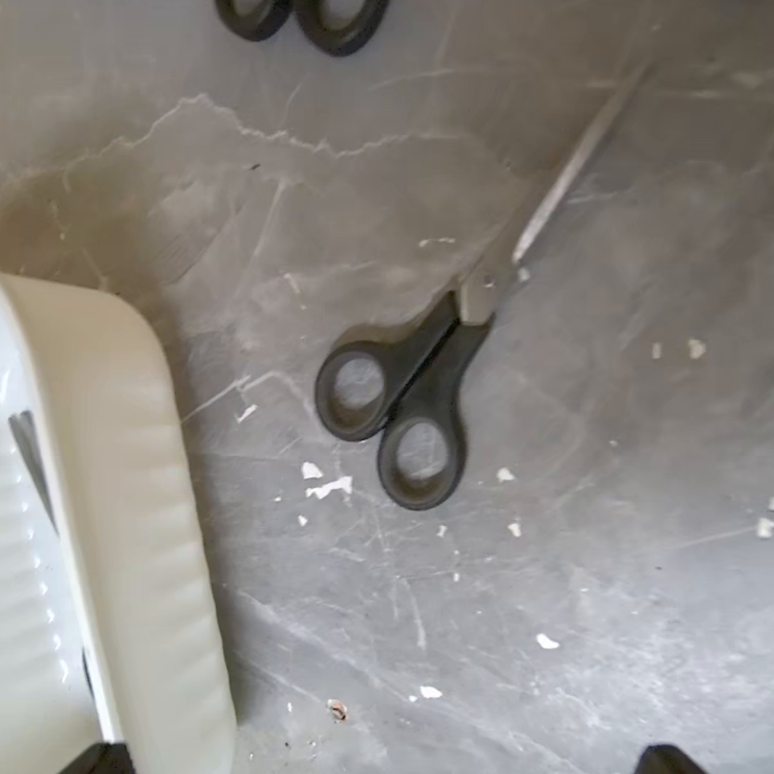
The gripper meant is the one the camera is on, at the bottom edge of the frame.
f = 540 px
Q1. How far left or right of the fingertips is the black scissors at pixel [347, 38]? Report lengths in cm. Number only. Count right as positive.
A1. -0.8

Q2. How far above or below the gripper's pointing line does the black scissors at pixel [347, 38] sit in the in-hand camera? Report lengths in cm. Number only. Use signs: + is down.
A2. -12.5

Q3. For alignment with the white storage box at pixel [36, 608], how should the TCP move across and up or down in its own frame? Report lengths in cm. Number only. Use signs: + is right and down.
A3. -20.1, 13.0

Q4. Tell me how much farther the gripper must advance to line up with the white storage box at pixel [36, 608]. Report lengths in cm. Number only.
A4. 19.1

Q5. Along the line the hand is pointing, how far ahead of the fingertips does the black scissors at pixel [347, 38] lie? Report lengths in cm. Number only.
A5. 15.1

